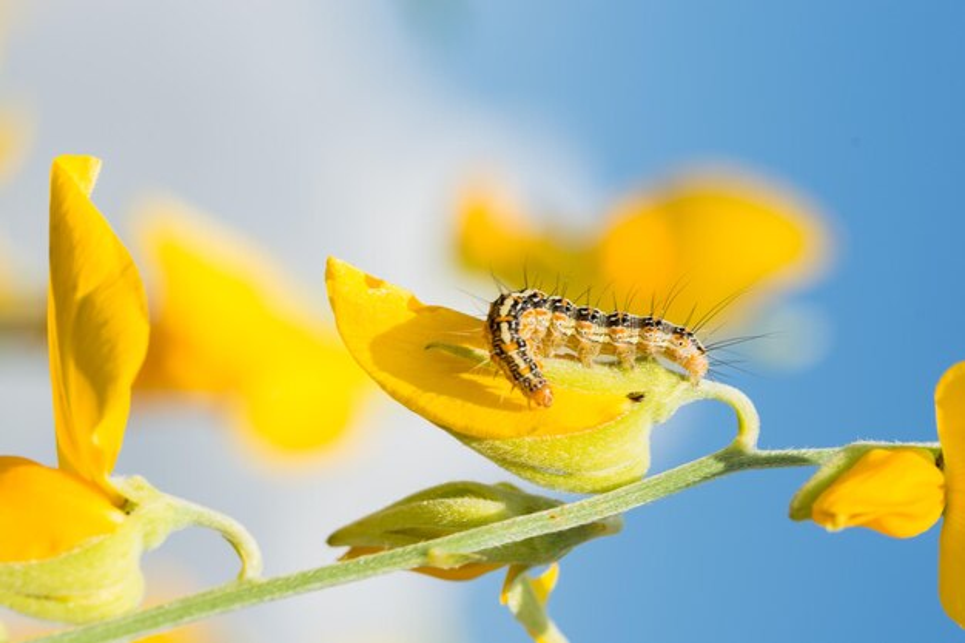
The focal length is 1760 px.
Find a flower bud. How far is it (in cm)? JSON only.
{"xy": [461, 518], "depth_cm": 9.1}
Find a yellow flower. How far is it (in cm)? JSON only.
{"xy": [500, 412], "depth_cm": 9.0}
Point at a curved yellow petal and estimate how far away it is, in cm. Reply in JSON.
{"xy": [91, 326], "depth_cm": 9.0}
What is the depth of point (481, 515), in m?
0.09
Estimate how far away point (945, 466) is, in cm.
8.9
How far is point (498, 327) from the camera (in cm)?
9.4
